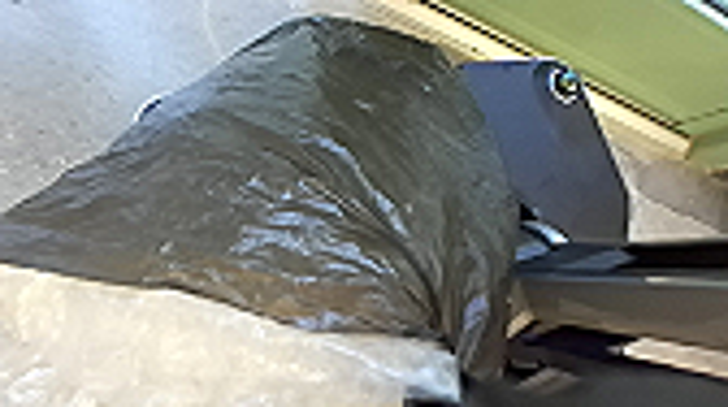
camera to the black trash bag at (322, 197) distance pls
Roughly 5.5 inches from the viewpoint.
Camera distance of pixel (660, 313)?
It's roughly 8.3 inches from the lens.
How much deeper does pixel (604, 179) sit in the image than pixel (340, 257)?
That's about 18.9 inches.
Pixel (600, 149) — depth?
That's 24.3 inches.
